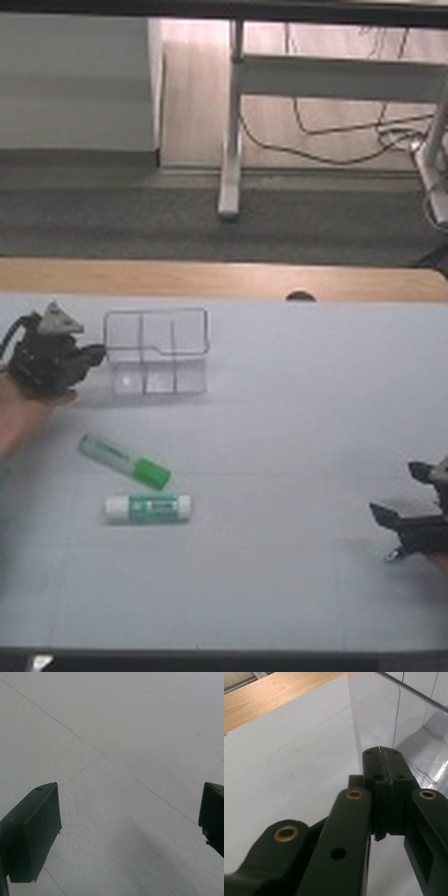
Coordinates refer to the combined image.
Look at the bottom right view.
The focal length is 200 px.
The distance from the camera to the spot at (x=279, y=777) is 181 millimetres.
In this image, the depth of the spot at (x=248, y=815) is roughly 167 millimetres.
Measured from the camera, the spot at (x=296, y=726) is 210 millimetres away.
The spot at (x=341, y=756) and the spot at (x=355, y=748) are 15 millimetres apart.
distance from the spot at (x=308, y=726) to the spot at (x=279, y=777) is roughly 61 millimetres
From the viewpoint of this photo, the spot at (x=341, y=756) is 181 millimetres away.
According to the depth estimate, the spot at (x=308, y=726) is 207 millimetres from the camera.
